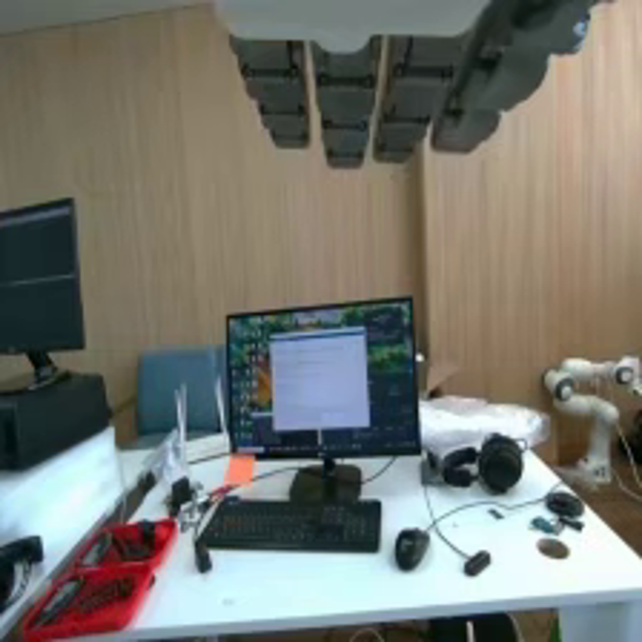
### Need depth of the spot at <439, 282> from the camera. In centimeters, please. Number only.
251.1

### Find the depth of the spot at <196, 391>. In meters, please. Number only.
2.532

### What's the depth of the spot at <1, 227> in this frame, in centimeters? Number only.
117.7

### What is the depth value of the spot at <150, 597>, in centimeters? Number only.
82.1

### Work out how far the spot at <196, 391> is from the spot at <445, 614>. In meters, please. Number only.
2.088

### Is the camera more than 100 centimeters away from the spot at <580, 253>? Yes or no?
Yes

